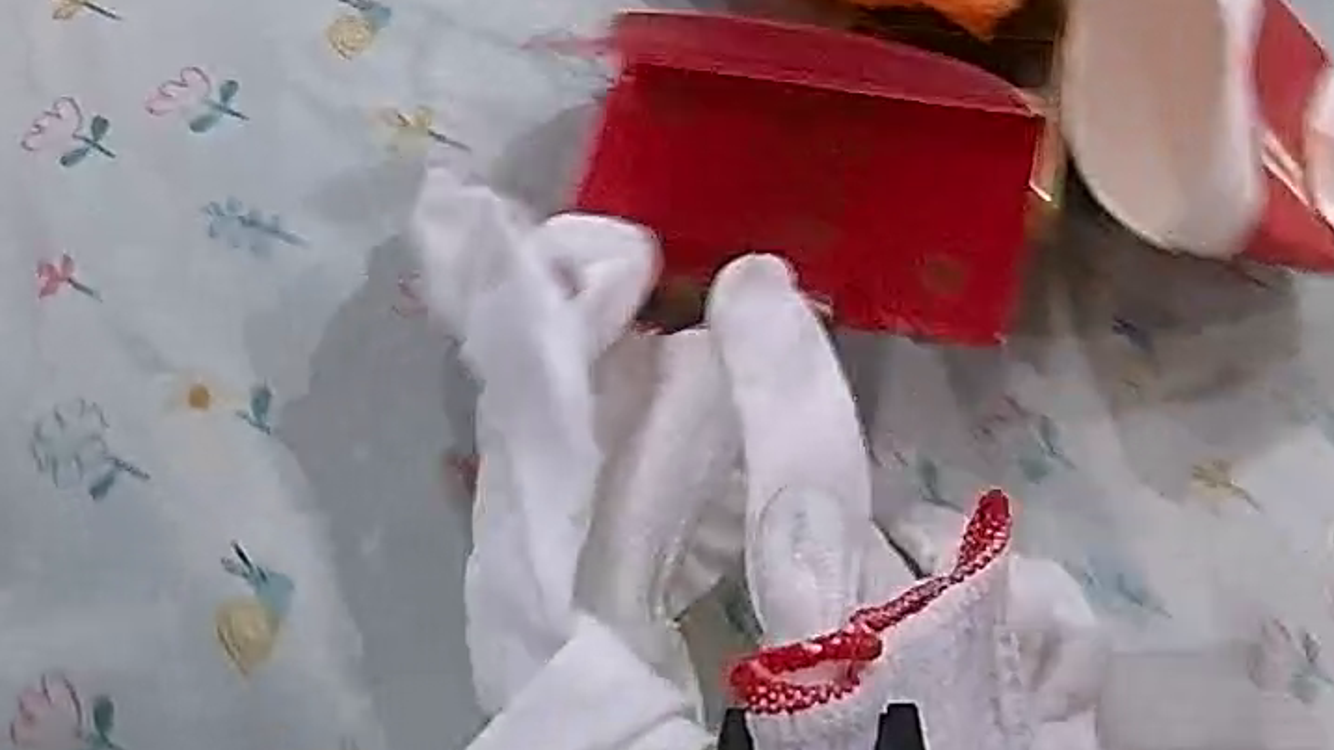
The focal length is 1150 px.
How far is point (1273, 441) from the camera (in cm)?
26.4
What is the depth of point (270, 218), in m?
0.21
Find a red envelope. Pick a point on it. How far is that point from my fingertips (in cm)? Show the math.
Where the fingertips would meet: at (816, 739), depth ≈ 13.1 cm
Red envelope: at (892, 170), depth ≈ 20.9 cm
Ahead = object depth − fingertip depth = 20.9 − 13.1 = 7.8 cm
Right of the fingertips ≈ 1.4 cm
Down from the fingertips ≈ -8.5 cm
Distance = √(ahead² + right² + down²) = √(7.8² + 1.4² + (-8.5)²) = 11.6 cm
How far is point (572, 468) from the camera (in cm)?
16.1
